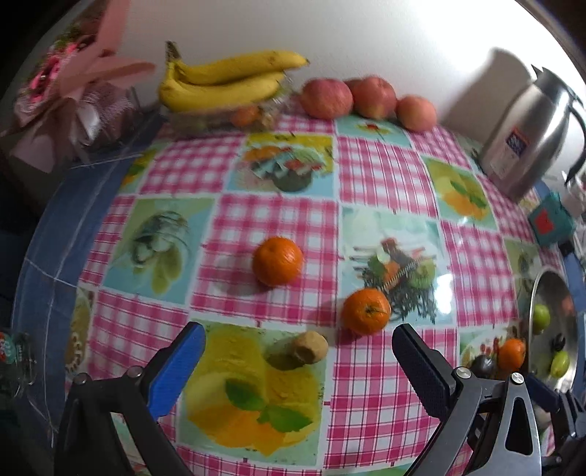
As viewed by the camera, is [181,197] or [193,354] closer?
[193,354]

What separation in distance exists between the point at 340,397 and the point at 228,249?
0.160 metres

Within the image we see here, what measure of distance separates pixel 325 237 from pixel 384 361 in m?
0.123

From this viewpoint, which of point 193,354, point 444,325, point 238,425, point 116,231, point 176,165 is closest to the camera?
point 193,354

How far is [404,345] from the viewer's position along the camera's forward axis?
9.2 centimetres

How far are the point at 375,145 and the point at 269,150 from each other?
146 millimetres

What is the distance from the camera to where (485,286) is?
0.188 meters

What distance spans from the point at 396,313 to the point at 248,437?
16.2 centimetres

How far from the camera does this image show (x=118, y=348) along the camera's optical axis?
15.2 cm

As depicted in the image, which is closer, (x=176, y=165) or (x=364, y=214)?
(x=364, y=214)

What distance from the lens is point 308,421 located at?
140mm

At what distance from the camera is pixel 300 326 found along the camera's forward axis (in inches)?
6.83

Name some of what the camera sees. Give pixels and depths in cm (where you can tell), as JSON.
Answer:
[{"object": "pink bouquet", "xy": [62, 81]}, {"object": "glass", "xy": [15, 357]}, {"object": "small brown fruit", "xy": [310, 348], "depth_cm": 14.6}]

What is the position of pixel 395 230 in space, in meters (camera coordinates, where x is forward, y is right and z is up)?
(0.213, 0.100, 0.028)

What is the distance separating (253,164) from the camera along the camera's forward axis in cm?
24.2

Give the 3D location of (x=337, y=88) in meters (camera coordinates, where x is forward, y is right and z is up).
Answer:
(0.251, 0.058, 0.241)

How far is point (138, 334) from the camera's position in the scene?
16.1 cm

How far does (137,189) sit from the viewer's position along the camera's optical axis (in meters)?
0.230
